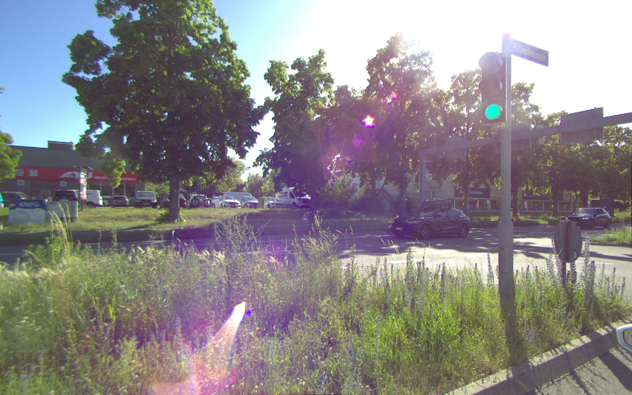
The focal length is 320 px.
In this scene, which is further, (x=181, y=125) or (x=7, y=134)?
(x=7, y=134)

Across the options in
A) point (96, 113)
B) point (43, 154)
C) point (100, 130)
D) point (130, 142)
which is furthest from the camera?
point (43, 154)

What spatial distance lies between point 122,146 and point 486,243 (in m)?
20.7

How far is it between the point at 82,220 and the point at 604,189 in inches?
2795

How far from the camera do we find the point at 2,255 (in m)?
9.35

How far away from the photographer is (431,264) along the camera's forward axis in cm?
814

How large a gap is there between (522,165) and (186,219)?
40267 mm

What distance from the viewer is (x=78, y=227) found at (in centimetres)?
1690

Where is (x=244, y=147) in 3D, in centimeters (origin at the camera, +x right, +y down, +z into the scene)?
(-534, -359, 2332)

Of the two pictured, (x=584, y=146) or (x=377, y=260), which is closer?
(x=377, y=260)

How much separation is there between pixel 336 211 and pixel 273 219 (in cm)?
1011

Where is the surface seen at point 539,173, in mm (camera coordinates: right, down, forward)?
(27641, -3170, 40544)

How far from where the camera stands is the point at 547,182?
4500cm

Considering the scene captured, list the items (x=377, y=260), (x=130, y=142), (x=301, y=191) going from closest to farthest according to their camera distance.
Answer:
(x=377, y=260) → (x=130, y=142) → (x=301, y=191)

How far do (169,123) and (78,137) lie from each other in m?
5.84

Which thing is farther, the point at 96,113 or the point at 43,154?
the point at 43,154

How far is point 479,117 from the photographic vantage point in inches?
156

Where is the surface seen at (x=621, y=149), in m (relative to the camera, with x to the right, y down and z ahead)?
(52.36, -8.42, 55.98)

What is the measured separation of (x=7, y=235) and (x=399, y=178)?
27.0 m

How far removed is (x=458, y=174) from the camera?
36.0 metres

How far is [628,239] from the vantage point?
13304mm

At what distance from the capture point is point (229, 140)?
2119 cm

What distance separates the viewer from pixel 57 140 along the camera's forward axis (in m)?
57.5
